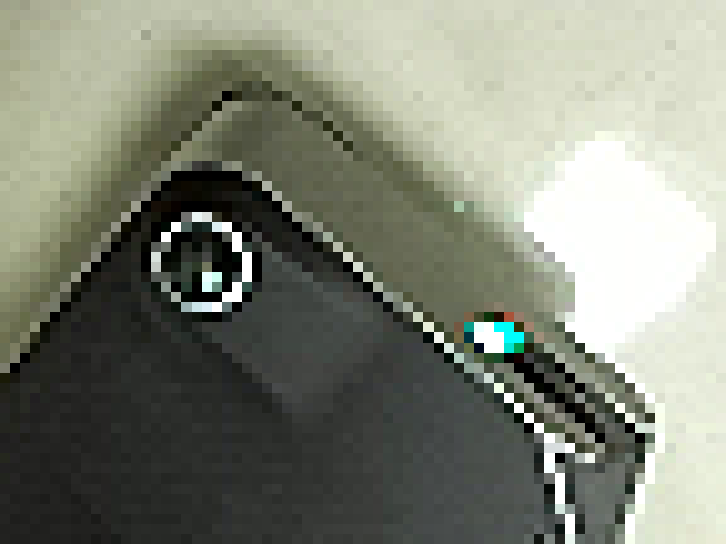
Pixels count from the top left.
1. which of the point at (478, 408) and the point at (115, 55) does the camera see from farther away
The point at (115, 55).
2. Measure how far the point at (277, 75) and the point at (690, 55) are from each other.
Around 12 inches.
3. What's the depth of the point at (15, 166) in this frame?
Around 31 inches.
